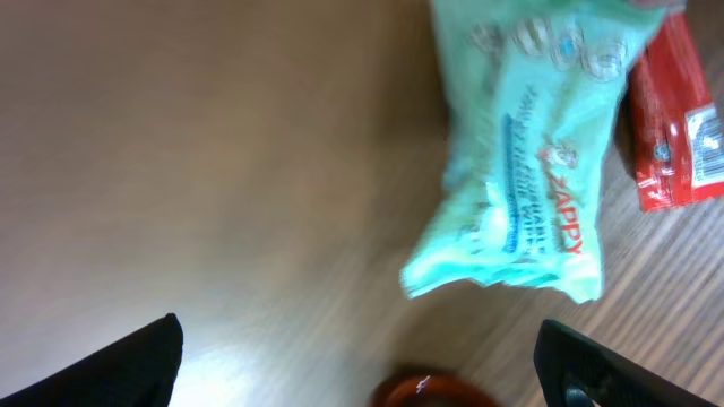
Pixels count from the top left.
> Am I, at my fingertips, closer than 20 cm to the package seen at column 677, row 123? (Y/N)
Y
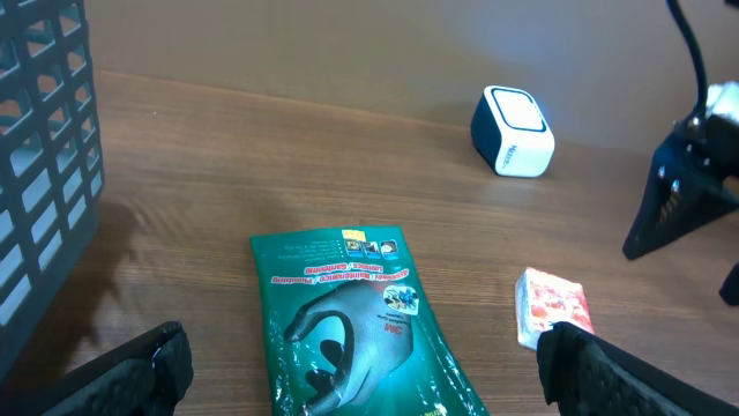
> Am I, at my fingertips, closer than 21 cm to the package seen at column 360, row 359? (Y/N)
Y
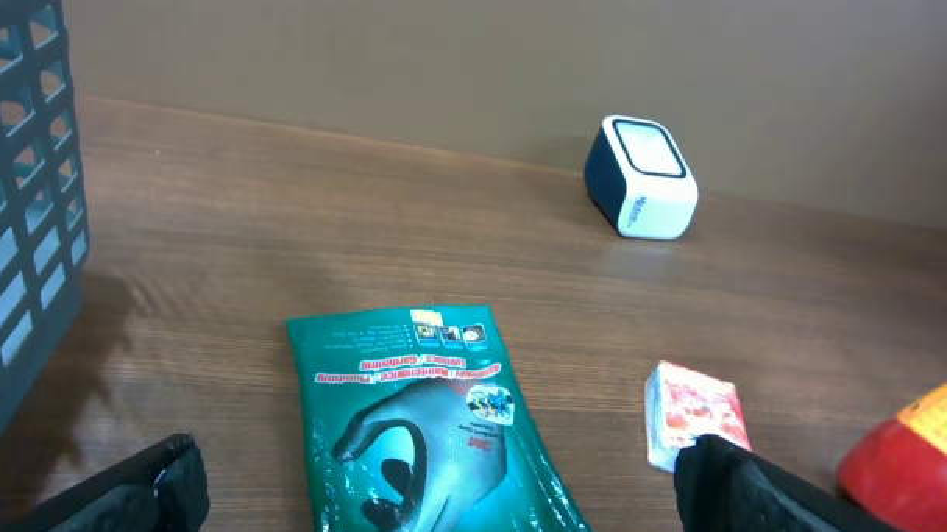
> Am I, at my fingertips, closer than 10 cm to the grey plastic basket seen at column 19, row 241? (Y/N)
N
